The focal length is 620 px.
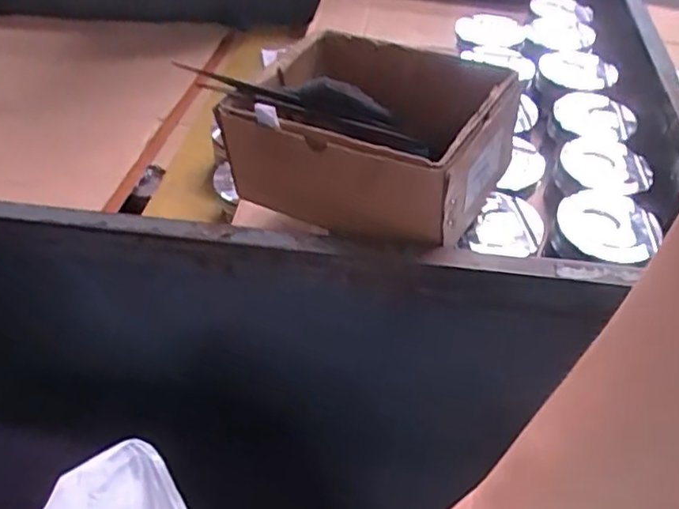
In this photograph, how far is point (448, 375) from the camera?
1.669ft

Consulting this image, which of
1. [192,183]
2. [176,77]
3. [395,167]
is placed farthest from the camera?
[176,77]

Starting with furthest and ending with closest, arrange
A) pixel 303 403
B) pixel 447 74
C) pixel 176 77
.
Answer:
1. pixel 176 77
2. pixel 303 403
3. pixel 447 74

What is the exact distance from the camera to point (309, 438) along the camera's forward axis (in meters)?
0.591

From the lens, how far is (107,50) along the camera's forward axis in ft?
2.941

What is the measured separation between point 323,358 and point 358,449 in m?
0.106

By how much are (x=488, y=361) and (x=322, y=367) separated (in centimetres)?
14.6

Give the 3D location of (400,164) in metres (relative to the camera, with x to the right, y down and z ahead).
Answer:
(0.040, -0.060, 0.409)

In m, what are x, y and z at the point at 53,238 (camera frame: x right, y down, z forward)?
(-0.213, -0.012, 0.461)

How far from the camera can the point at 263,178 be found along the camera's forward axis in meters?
0.504

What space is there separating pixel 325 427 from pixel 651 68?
0.453 m

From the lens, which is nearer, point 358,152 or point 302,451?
point 358,152

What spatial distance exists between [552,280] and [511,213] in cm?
10.5

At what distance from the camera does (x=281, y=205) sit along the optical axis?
51.3 centimetres

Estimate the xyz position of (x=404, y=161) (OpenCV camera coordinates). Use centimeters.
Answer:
(4.3, -6.1, 40.8)

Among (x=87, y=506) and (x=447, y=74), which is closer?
(x=87, y=506)

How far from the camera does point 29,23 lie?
976 mm

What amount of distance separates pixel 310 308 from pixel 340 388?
96mm

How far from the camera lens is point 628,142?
0.608 m

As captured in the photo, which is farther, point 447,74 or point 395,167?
point 447,74

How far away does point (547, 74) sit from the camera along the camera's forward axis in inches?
28.48

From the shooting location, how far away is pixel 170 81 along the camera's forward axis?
2.699 ft

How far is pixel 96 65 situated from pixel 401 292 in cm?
65.8
